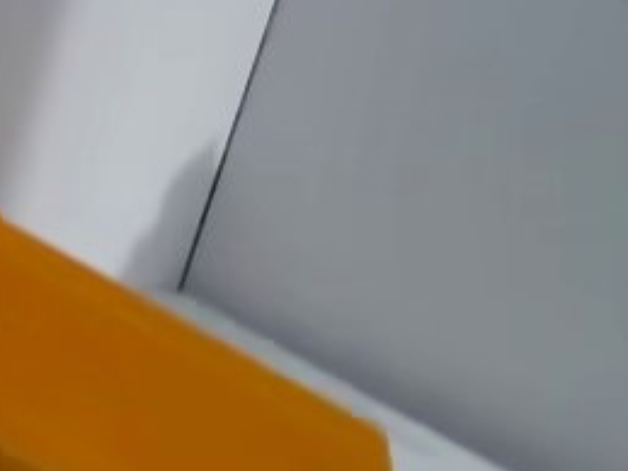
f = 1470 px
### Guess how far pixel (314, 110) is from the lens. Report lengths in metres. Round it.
Around 0.88 m.

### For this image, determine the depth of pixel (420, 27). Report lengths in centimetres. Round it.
Close to 85 cm.

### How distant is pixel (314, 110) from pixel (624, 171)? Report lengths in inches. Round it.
Roughly 7 in in a straight line.

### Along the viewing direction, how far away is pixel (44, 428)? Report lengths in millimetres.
Approximately 546 mm.

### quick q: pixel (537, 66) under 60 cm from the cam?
no

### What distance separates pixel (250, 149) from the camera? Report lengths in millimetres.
Its depth is about 894 mm.

